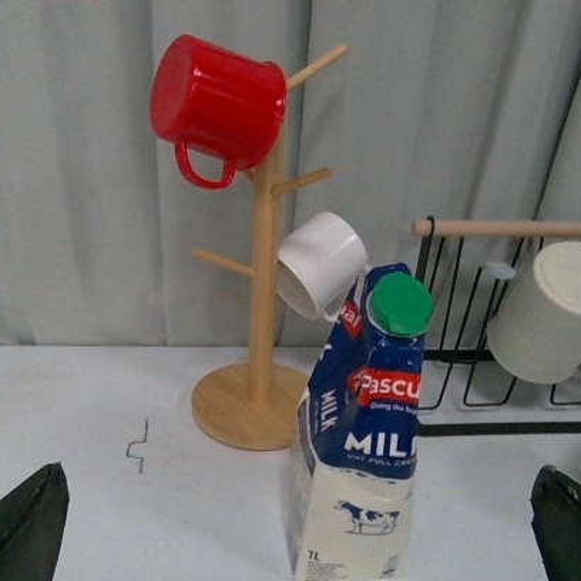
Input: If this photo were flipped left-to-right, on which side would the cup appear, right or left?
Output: left
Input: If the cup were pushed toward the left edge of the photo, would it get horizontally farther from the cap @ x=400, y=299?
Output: no
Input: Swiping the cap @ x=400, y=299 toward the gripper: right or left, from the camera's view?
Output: left
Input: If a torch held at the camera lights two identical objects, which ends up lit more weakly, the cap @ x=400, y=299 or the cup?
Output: the cup
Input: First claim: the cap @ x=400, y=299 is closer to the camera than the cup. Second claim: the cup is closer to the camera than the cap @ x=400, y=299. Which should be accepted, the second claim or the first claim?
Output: the first claim
